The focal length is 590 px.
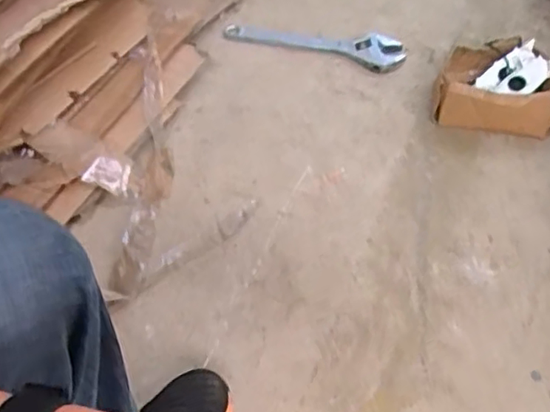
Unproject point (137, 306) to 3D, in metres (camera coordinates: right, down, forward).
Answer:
(-0.186, 0.135, 0.804)

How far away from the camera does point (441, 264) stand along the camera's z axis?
83.0cm

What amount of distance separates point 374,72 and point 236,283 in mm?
494

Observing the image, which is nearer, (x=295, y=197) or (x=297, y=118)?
(x=295, y=197)

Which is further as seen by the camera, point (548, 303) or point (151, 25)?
point (151, 25)

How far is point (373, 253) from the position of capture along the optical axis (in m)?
0.847

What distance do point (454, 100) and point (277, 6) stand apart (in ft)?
1.487

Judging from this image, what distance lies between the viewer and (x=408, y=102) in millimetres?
1039

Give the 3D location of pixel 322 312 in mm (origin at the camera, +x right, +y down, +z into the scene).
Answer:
(65, 145, 796)

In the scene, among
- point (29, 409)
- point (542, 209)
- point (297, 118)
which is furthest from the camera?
point (297, 118)

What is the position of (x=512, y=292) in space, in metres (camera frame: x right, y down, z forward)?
(0.332, 0.121, 0.803)

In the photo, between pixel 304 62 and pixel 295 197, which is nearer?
pixel 295 197

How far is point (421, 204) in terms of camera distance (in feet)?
2.896

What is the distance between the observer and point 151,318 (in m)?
0.788

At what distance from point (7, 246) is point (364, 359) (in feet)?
1.739

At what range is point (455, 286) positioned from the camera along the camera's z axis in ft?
2.668

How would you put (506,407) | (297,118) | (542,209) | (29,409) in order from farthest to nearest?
(297,118) > (542,209) > (506,407) > (29,409)

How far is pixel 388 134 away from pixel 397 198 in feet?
0.543

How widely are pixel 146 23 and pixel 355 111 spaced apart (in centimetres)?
40.4

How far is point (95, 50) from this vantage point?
3.228 ft

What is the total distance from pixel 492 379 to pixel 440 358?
0.068 metres

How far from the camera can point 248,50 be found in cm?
117.0

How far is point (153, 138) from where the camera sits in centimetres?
98.1
